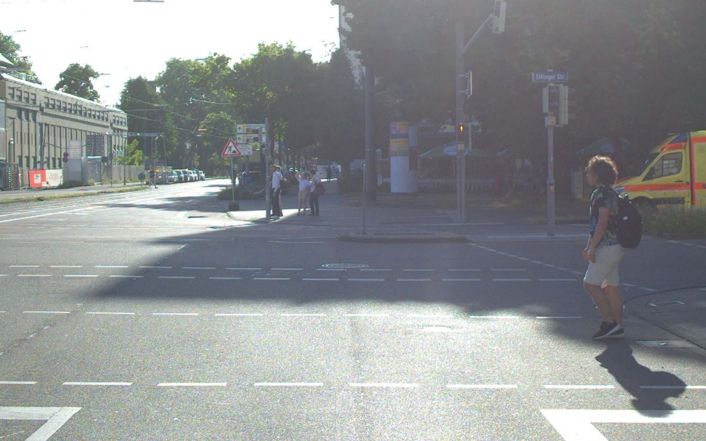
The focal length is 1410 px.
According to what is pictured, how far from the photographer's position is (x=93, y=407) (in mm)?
9637

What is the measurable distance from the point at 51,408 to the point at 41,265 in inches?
543

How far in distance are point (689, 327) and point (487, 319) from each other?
2.22m

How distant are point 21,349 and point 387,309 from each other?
522 cm

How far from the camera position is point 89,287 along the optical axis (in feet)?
62.5

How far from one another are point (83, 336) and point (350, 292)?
557 centimetres

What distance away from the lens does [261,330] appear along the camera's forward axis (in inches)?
562

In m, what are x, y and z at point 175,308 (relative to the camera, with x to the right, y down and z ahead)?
(-2.07, 1.02, 16.40)

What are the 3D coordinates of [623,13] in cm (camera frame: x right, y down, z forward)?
(897, -681, 4661)

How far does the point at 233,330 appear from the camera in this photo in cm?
1421

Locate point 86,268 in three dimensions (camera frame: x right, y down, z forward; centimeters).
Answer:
(-425, 76, 2239)

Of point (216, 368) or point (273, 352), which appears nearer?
point (216, 368)

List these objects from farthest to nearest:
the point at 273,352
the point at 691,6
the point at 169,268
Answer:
the point at 691,6 → the point at 169,268 → the point at 273,352

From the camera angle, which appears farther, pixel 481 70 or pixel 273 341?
pixel 481 70

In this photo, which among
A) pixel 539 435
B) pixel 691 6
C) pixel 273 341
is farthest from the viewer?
pixel 691 6

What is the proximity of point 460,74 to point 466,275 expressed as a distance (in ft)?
103

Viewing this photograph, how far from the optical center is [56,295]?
17871 mm

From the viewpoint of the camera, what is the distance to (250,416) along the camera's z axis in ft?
30.1

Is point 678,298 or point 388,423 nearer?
point 388,423

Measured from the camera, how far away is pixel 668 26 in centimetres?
4542

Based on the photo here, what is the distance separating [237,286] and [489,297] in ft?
12.1

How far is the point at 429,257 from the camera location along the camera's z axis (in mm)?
25318

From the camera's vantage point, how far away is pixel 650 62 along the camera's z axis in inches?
1845
